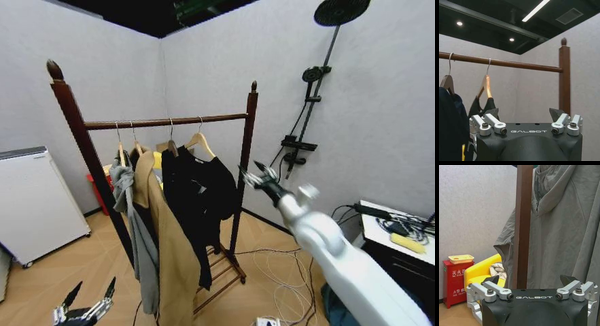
* **foreground pick, the point at (451, 238) vs the grey hoodie seen at (569, 222):** the grey hoodie seen at (569, 222)
* **foreground pick, the point at (576, 238) vs the point at (462, 279):** the point at (576, 238)
* **foreground pick, the point at (565, 189) vs the point at (490, 171):** the point at (565, 189)
* **foreground pick, the point at (506, 208) vs the point at (443, 274):** the point at (443, 274)
* **Euclidean distance the point at (576, 238) to the grey hoodie seen at (569, 222):** 0.05 m
* **distance from the point at (462, 279) to the point at (565, 189):** 1.76 m
* **the point at (490, 171) to the point at (443, 274) straight line:** 1.65 m
